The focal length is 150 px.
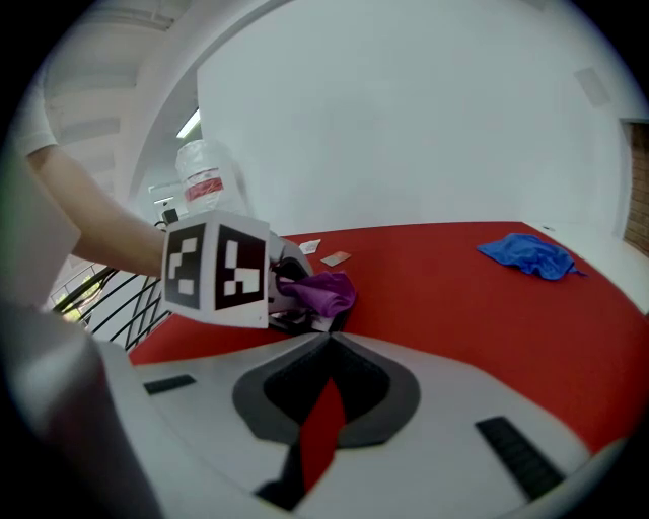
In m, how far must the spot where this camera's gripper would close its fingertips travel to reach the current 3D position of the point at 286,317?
0.163

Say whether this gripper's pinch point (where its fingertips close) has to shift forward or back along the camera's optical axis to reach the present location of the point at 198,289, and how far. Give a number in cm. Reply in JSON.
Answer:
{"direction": "back", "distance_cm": 3.6}

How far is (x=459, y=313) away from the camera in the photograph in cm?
18.7

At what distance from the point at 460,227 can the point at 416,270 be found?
1.224ft

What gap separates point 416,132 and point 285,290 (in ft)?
2.229

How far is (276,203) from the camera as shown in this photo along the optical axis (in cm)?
74.3

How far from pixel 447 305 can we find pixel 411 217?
1.541 feet

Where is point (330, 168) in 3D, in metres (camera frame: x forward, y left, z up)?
(0.594, -0.009, 0.375)

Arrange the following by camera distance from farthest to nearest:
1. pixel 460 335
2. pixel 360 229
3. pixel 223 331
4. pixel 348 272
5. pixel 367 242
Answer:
1. pixel 360 229
2. pixel 367 242
3. pixel 348 272
4. pixel 223 331
5. pixel 460 335

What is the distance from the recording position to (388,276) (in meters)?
0.318

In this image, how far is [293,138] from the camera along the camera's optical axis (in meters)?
0.572

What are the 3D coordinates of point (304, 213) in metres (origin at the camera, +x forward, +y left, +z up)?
(0.723, 0.112, 0.215)

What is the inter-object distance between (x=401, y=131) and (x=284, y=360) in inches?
27.98

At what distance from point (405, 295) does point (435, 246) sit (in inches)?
9.29

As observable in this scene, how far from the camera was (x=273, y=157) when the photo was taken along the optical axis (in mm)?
638

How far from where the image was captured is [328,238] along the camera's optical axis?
2.063 feet

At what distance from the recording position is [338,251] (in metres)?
0.484

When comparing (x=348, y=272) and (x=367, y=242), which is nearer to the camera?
(x=348, y=272)

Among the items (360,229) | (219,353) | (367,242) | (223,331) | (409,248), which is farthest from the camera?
(360,229)

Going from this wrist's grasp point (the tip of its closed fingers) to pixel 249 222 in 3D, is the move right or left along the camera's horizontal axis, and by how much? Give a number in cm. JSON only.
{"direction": "left", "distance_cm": 5.1}

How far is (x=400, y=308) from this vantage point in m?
0.232

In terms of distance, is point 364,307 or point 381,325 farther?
point 364,307

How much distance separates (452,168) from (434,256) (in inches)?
16.10

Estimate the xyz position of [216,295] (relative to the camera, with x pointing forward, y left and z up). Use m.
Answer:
(0.076, 0.064, -0.022)

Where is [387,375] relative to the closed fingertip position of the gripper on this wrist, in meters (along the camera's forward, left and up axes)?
(-0.055, -0.031, 0.005)

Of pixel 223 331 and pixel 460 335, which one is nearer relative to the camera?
pixel 460 335

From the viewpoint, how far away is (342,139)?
524mm
